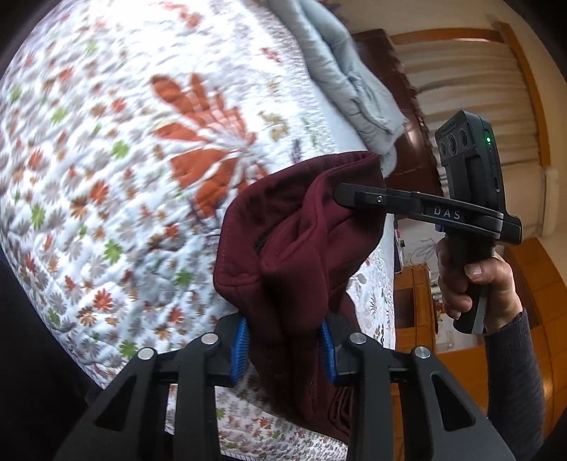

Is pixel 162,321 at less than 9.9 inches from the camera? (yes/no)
Yes.
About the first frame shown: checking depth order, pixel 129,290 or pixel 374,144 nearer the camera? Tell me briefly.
Pixel 129,290, I think.
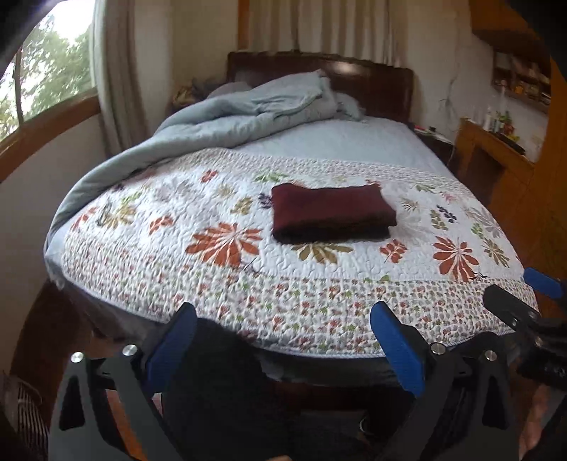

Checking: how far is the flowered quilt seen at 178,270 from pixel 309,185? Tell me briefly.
~19.6 inches
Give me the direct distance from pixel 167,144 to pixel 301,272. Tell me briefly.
My estimate is 32.2 inches.
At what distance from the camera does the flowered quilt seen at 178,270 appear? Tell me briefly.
17.0 inches from the camera.
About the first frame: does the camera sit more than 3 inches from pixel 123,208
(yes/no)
Yes.
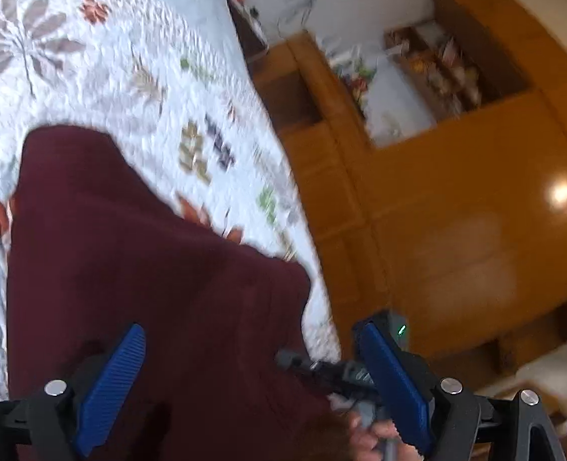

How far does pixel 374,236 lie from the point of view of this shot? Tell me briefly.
59.8 inches from the camera.
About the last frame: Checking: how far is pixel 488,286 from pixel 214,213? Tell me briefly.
roughly 56.8 inches
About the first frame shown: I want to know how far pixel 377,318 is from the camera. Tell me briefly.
22.6 inches.
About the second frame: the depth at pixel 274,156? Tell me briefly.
That's 35.9 inches.
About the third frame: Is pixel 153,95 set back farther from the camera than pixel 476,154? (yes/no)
No.
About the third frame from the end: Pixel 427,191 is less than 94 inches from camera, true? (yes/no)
Yes.
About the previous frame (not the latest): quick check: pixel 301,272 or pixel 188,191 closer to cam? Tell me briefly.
Pixel 301,272 sits closer.
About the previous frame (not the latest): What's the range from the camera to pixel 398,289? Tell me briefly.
15.8 inches.
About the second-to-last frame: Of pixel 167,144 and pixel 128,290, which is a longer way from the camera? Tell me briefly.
That's pixel 167,144.
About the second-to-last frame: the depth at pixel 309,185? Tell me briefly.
Around 28.4 inches.
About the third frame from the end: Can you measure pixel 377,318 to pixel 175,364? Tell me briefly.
They're about 24.8 inches apart.
